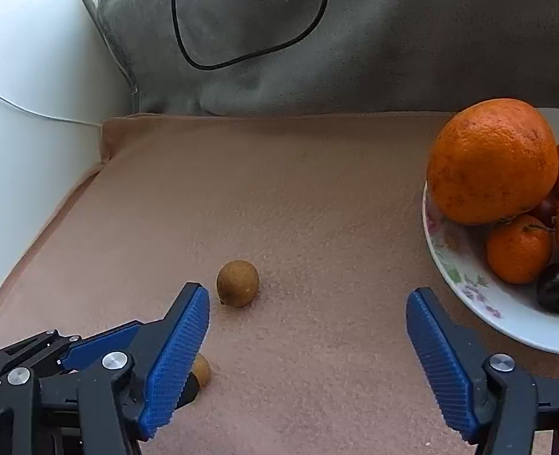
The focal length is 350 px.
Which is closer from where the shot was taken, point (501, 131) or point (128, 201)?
point (501, 131)

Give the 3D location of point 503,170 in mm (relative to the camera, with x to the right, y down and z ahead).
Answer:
(93, -22, 125)

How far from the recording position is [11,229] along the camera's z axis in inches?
13.76

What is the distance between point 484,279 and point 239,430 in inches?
5.85

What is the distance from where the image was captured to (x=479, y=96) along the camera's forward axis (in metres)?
0.218

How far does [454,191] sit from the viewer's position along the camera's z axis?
0.144 metres

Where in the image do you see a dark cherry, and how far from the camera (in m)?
(558, 288), 0.125 m

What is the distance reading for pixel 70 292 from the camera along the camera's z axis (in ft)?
0.964

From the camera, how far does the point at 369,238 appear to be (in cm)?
21.9

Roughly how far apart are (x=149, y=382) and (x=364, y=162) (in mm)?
232

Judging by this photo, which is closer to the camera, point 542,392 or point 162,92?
point 542,392

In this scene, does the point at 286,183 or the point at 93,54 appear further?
the point at 93,54

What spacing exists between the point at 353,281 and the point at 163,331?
0.450 ft

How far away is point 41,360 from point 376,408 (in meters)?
0.182

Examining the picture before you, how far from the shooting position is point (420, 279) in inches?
7.39

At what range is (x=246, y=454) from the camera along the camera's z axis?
155mm

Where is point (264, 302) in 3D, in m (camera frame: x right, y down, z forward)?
(-0.010, 0.047, 0.218)

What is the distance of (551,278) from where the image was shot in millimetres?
129
